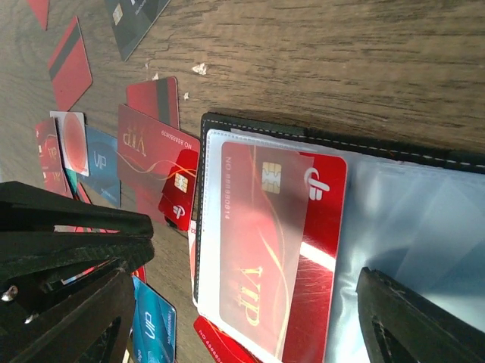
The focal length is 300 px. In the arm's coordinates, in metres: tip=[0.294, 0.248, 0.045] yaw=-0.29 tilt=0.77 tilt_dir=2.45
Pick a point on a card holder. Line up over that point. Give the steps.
Card holder: pixel (413, 223)
Where the gripper would land: (282, 267)
Gap right in the image ≈ 0.041 m
Gap up in the image ≈ 0.025 m
Image right, in the arm's axes = (cos(yaw), sin(yaw)) = (cos(-0.29), sin(-0.29)) = (0.958, -0.286)
Image up, in the arm's axes = (-sin(yaw), cos(yaw)) = (0.286, 0.958)
Move = gap right × image right + gap up × image up = 0.041 × (0.958, -0.286) + 0.025 × (0.286, 0.958) = (0.046, 0.012) m
Goal = tip + move = (0.294, 0.248) + (0.046, 0.012) = (0.340, 0.260) m
Distance to move = √(0.046² + 0.012²) = 0.048 m
Lined up to begin with (within 0.02 m)? 0.048 ≥ 0.02, so no
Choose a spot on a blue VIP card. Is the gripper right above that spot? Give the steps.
Blue VIP card: pixel (155, 317)
Where the gripper would land: (282, 267)
Gap right in the image ≈ -0.116 m
Gap up in the image ≈ -0.080 m
Image right, in the arm's axes = (cos(yaw), sin(yaw)) = (cos(-0.29), sin(-0.29)) = (0.958, -0.286)
Image up, in the arm's axes = (-sin(yaw), cos(yaw)) = (0.286, 0.958)
Move = gap right × image right + gap up × image up = -0.116 × (0.958, -0.286) + (-0.080) × (0.286, 0.958) = (-0.134, -0.043) m
Goal = tip + move = (0.294, 0.248) + (-0.134, -0.043) = (0.160, 0.205) m
Distance to move = √((-0.134)² + (-0.043)²) = 0.141 m
Lined up (within 0.02 m)? 0.141 ≥ 0.02, so no
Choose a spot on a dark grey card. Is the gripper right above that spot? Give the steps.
Dark grey card: pixel (132, 17)
Where the gripper would land: (282, 267)
Gap right in the image ≈ -0.114 m
Gap up in the image ≈ 0.116 m
Image right, in the arm's axes = (cos(yaw), sin(yaw)) = (cos(-0.29), sin(-0.29)) = (0.958, -0.286)
Image up, in the arm's axes = (-sin(yaw), cos(yaw)) = (0.286, 0.958)
Move = gap right × image right + gap up × image up = -0.114 × (0.958, -0.286) + 0.116 × (0.286, 0.958) = (-0.076, 0.144) m
Goal = tip + move = (0.294, 0.248) + (-0.076, 0.144) = (0.218, 0.392) m
Distance to move = √((-0.076)² + 0.144²) = 0.163 m
Lined up (within 0.02 m)? 0.163 ≥ 0.02, so no
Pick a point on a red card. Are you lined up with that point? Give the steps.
Red card: pixel (70, 72)
Where the gripper would land: (282, 267)
Gap right in the image ≈ -0.223 m
Gap up in the image ≈ 0.100 m
Image right, in the arm's axes = (cos(yaw), sin(yaw)) = (cos(-0.29), sin(-0.29)) = (0.958, -0.286)
Image up, in the arm's axes = (-sin(yaw), cos(yaw)) = (0.286, 0.958)
Move = gap right × image right + gap up × image up = -0.223 × (0.958, -0.286) + 0.100 × (0.286, 0.958) = (-0.185, 0.160) m
Goal = tip + move = (0.294, 0.248) + (-0.185, 0.160) = (0.109, 0.408) m
Distance to move = √((-0.185)² + 0.160²) = 0.245 m
Lined up (within 0.02 m)? 0.245 ≥ 0.02, so no
